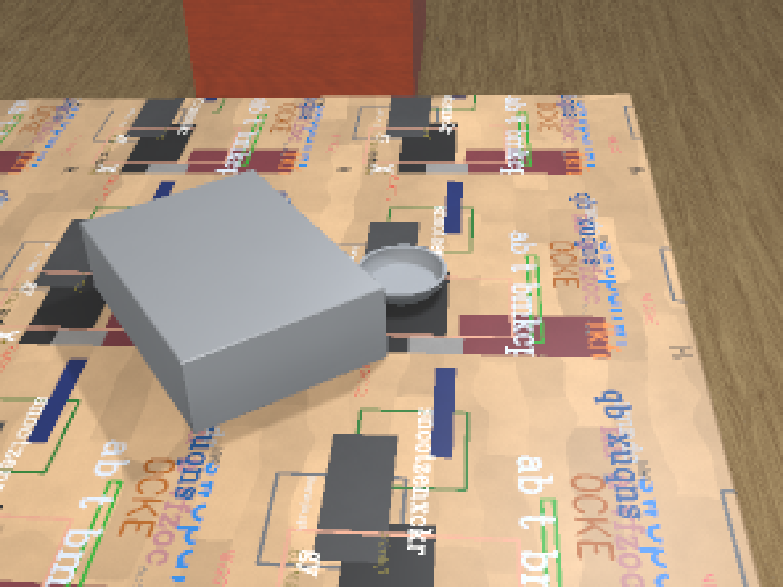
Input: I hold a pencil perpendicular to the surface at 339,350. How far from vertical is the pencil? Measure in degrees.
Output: 90
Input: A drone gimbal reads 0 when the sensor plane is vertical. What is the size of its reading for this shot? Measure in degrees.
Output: 35
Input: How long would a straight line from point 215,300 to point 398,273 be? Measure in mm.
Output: 152
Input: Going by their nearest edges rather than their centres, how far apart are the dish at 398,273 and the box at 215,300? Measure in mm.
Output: 18
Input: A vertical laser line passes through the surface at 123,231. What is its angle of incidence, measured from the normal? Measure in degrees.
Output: 0
